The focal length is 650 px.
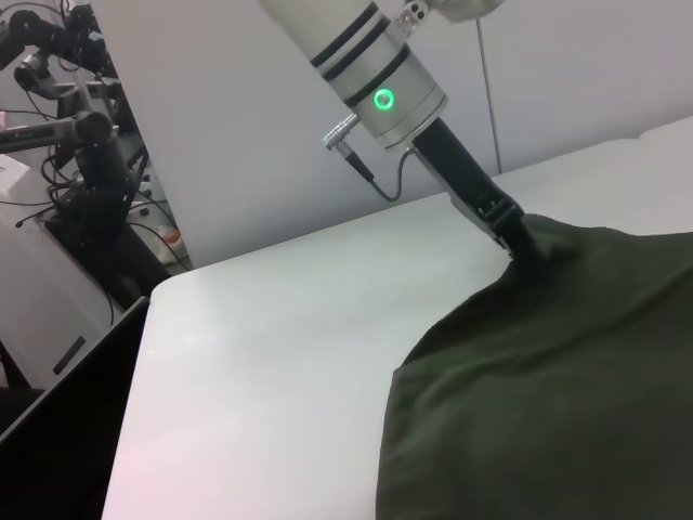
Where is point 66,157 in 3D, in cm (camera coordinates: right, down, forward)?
(-63.1, -23.0, 146.0)

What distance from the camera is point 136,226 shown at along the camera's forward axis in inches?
68.28

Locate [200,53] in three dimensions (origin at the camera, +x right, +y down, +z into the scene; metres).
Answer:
(-0.159, -0.218, 0.692)

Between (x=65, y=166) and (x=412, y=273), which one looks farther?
(x=65, y=166)

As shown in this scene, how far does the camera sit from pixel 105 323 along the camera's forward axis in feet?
5.339

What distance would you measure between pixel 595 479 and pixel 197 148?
0.547 metres

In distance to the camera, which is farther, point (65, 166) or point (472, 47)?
point (65, 166)

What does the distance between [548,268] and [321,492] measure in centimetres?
27.4

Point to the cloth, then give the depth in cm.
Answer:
(563, 391), 41.2 cm

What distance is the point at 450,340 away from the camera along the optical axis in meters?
0.493

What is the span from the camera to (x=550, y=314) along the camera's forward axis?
19.28 inches

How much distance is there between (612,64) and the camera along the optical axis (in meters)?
0.772

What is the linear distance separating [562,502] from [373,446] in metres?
0.122

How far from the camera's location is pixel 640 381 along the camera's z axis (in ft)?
1.310

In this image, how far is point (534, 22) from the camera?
0.736 meters

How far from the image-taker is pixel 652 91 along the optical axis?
79.4 centimetres

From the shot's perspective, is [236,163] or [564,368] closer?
[564,368]

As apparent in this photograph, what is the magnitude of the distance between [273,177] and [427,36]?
23.2cm
